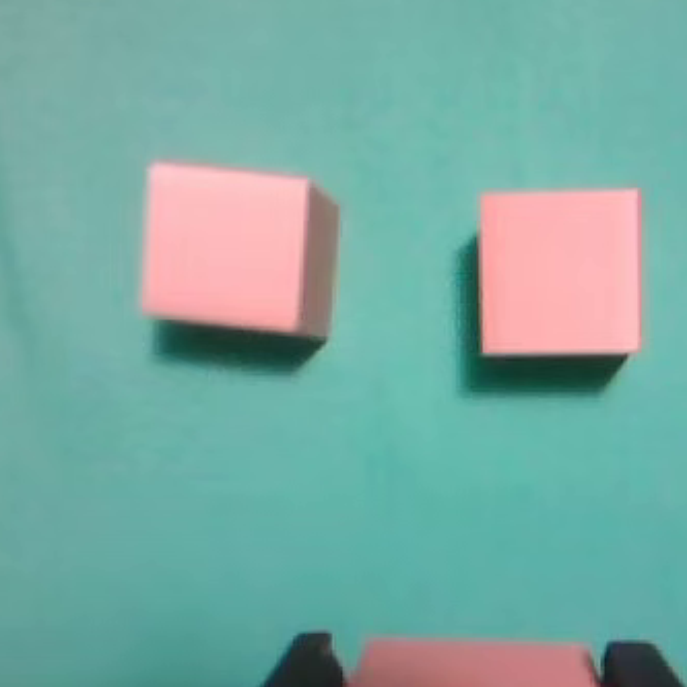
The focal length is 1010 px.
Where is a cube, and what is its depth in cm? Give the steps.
Pixel: (240, 244)
Endpoints: (231, 326), (248, 172)
Apparent size = √((248 − 231)² + (326 − 172)²) = 155 px
Physical size ≈ 2.8 cm
Distance = focal length × physical size ÷ apparent size = 1010 × 2.8 ÷ 155 = 18.2 cm
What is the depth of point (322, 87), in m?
0.218
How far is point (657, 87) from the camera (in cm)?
21.7
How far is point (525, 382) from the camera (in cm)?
21.5
